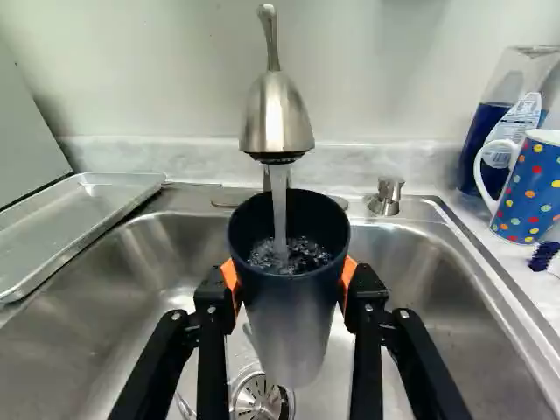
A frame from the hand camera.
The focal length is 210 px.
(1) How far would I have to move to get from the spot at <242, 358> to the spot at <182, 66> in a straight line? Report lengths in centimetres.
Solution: 55 centimetres
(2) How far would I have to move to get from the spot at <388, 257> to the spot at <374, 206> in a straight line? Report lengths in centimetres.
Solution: 9 centimetres
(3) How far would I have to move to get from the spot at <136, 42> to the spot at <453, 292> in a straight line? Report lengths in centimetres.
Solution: 66 centimetres
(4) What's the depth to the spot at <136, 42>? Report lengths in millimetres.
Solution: 371 millimetres
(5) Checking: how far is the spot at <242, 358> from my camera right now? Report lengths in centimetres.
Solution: 38 centimetres
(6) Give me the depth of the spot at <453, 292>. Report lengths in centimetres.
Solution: 28 centimetres
